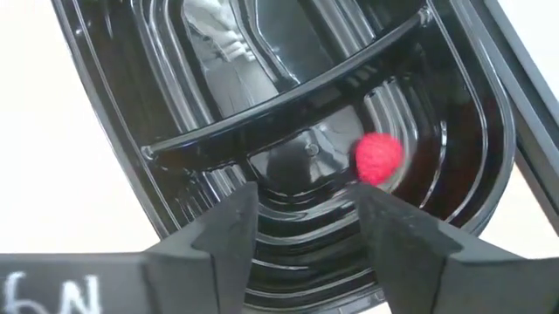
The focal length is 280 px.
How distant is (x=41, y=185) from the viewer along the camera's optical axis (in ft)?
0.495

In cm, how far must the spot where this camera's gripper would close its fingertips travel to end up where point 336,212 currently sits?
2.9

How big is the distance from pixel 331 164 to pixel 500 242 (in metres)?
0.095

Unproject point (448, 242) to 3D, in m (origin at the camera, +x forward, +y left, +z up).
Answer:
(0.062, -0.037, -0.019)

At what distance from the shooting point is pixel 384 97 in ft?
0.460

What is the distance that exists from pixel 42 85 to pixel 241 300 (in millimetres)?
165

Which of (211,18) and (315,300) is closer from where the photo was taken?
(315,300)

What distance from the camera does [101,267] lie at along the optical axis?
0.035 meters

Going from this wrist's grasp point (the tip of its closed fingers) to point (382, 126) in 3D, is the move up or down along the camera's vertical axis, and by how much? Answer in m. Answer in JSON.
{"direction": "up", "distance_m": 0.034}

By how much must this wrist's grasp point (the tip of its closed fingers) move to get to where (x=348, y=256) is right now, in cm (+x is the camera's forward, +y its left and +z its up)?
(0.3, -1.6, -2.1)

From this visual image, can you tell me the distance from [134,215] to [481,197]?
159 mm

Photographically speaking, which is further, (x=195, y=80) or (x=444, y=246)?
(x=195, y=80)

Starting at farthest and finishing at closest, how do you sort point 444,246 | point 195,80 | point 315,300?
point 195,80 > point 315,300 > point 444,246

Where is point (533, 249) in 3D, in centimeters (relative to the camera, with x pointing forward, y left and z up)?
(14.3, -12.8, -4.6)

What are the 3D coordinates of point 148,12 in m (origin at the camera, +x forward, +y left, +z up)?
(0.147, 0.069, 0.076)

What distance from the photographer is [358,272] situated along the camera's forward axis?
106mm

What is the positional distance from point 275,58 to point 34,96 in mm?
137

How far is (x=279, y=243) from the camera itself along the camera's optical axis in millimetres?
124

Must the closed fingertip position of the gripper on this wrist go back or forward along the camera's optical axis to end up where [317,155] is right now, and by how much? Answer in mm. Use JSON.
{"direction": "forward", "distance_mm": 34}

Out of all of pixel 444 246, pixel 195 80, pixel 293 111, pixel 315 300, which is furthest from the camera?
pixel 195 80

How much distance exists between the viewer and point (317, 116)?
140 millimetres

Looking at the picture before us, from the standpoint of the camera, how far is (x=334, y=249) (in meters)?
0.117

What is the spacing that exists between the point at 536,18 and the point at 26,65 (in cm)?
28.6

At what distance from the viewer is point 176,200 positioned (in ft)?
0.391

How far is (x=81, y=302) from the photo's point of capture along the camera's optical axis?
0.037m

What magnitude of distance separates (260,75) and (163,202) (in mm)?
82

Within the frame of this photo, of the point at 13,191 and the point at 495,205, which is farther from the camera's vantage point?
the point at 13,191
